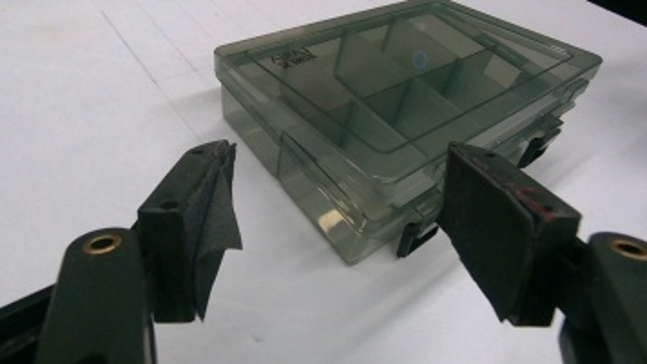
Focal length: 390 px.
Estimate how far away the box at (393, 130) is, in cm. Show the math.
True span ≈ 19.9 cm
Opposite edges: (262, 162), (588, 85)
Span in pixels = √((588 - 262)² + (162 - 85)²) = 335 px
Depth = focal length · true span / span in pixels = 390 · 19.9 / 335 = 23.2 cm
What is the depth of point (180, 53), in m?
0.292
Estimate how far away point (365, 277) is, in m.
0.189
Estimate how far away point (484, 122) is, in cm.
18.6
